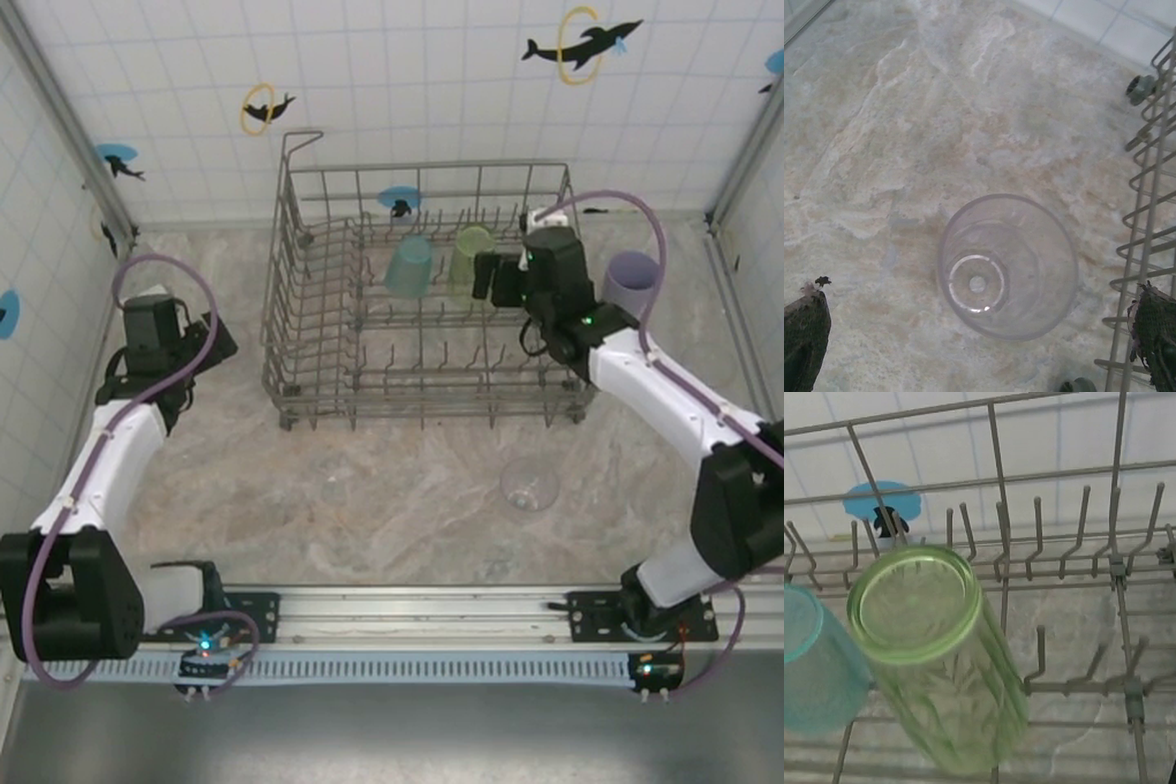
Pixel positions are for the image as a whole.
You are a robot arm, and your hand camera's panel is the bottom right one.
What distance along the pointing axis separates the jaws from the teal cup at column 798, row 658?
About 13.7 cm
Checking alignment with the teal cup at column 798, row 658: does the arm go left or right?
Left
